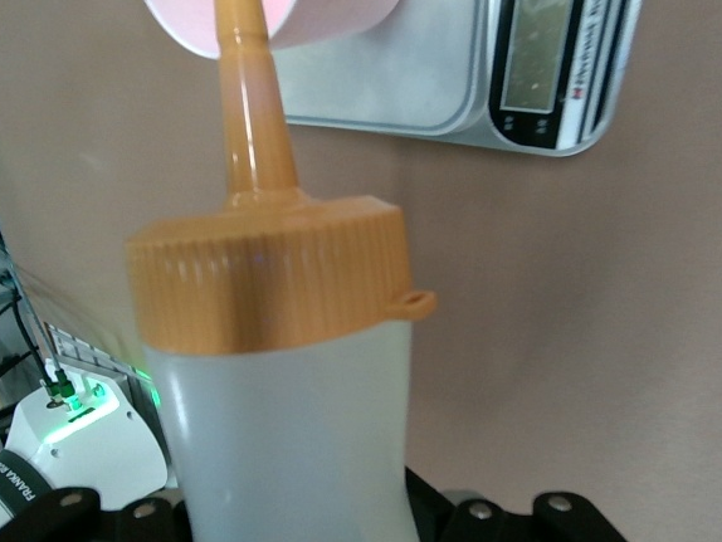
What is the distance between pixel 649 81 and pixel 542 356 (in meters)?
0.14

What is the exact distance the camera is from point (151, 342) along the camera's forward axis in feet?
0.30

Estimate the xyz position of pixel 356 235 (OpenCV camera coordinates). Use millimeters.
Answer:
(-1, -6, 90)

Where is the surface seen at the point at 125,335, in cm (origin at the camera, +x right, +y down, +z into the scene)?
(-25.5, 6.9, 52.5)

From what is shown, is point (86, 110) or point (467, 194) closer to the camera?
point (467, 194)

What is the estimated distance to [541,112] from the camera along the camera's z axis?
0.21 meters

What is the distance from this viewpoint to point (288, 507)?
97 mm

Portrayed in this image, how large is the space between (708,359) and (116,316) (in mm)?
518

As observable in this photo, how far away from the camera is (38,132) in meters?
0.47

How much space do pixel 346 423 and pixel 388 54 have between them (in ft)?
0.57

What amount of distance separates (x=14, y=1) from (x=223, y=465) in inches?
19.20

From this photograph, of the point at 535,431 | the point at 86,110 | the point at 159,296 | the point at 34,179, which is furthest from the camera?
the point at 34,179

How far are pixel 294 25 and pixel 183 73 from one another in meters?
0.22

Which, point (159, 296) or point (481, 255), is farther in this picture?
point (481, 255)

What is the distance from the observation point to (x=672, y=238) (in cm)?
21.2

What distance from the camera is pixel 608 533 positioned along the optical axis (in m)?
0.09

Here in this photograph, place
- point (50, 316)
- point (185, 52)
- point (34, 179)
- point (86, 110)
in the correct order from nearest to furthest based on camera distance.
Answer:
point (185, 52) < point (86, 110) < point (34, 179) < point (50, 316)

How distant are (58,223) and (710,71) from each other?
0.56 m

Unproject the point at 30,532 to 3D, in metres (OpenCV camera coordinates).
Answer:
(-0.067, 0.053, 0.097)

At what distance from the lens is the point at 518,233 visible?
0.25 metres

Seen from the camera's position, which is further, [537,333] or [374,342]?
[537,333]

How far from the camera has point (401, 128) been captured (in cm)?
22.8

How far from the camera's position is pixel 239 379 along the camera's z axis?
8.9cm
